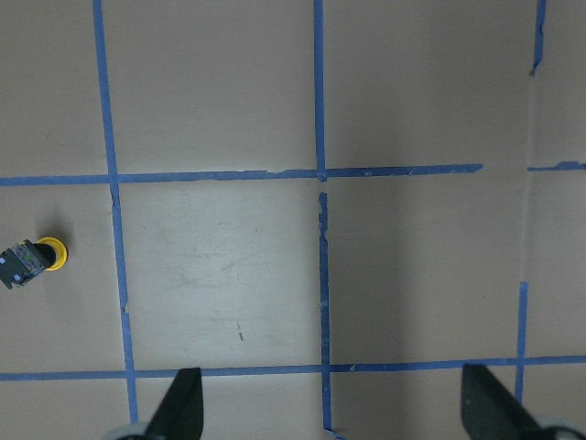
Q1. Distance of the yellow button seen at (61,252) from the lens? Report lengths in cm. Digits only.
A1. 49.6

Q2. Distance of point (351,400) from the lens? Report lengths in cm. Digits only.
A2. 53.0

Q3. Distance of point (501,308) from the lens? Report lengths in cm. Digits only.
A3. 51.4

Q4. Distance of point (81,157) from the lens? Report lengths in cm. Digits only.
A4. 48.7

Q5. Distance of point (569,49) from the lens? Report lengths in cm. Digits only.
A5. 47.1

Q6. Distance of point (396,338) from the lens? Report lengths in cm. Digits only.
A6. 51.9

